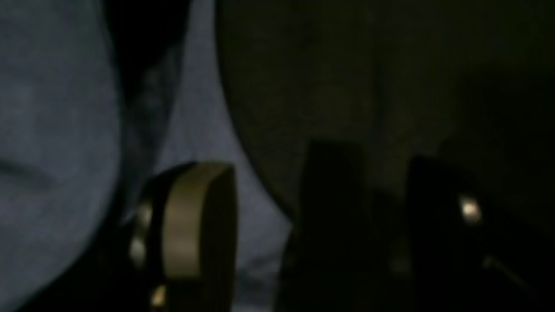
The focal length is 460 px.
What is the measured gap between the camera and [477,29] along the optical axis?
19.4 cm

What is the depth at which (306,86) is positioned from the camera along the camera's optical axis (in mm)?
200

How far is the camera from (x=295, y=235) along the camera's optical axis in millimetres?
186

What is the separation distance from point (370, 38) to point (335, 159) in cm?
5.5

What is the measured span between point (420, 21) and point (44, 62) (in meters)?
0.156

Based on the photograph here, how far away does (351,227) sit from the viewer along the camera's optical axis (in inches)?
7.25

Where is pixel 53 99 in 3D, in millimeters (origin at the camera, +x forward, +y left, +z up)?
(201, 91, 22)

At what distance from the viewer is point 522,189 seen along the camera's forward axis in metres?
0.177

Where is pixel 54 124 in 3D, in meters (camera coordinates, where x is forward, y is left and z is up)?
(0.202, 0.092, 0.012)

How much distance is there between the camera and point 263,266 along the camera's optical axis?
7.27 inches

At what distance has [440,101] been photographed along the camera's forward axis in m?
0.191

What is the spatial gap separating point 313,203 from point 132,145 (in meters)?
0.079

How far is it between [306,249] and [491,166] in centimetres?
8.2

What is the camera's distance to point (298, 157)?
193 millimetres

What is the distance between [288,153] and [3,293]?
0.126 meters

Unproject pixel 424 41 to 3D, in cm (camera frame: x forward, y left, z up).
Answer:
(19.7, -6.3, 4.8)

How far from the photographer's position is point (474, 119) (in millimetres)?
187

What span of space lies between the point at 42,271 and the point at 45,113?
0.065 m
